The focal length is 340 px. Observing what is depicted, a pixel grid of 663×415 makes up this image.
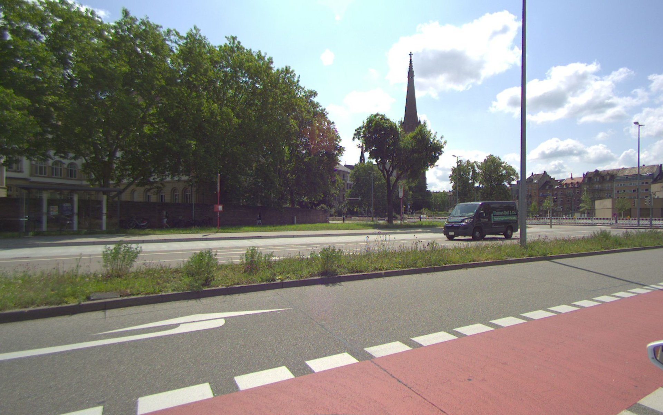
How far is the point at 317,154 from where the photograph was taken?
173 ft

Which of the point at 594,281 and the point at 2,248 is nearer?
the point at 594,281

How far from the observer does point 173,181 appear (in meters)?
50.4

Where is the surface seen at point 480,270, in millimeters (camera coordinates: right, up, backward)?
(3560, -1411, -8250)

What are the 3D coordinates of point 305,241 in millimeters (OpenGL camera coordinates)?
(-1446, -1533, -16985)

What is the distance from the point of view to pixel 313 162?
43069mm

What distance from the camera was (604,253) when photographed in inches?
465

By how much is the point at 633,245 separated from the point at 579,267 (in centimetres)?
792

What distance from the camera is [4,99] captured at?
17.4 metres

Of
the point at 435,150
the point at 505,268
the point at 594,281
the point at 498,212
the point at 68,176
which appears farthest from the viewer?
the point at 68,176

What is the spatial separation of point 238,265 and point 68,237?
13976 millimetres

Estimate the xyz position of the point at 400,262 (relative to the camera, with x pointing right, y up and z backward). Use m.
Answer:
(1.61, -1.23, -8.29)

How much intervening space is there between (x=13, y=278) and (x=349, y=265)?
5.83 m

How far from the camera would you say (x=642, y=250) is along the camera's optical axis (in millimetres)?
12822

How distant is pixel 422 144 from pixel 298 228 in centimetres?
1627

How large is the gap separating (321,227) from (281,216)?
881 inches

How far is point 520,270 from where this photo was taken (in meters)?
8.51

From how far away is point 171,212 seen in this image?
3192cm

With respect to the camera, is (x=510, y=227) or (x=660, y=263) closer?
(x=660, y=263)

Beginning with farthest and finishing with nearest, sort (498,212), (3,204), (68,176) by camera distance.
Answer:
(68,176) > (3,204) > (498,212)

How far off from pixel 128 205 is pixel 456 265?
2872 cm

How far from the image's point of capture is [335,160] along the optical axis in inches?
1821

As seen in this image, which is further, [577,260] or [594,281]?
[577,260]
